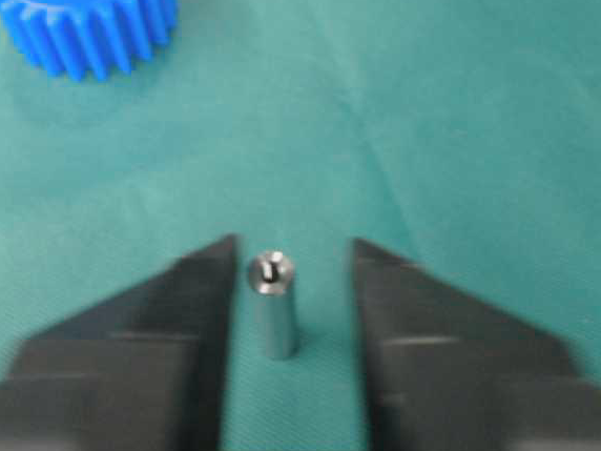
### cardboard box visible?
no

### What's the camera depth reading for the spot at <559, 327>? Round it.
Along the camera's viewing axis, the spot at <559, 327> is 20 cm out.

### Where in the image can you see the shaft? Write 'unknown' for anything that's not in the picture.
<273, 304>

### Point to a gear, then give the depth in centimetres. Write 'unknown' for anything that's not in the picture.
<80, 13>, 23 cm

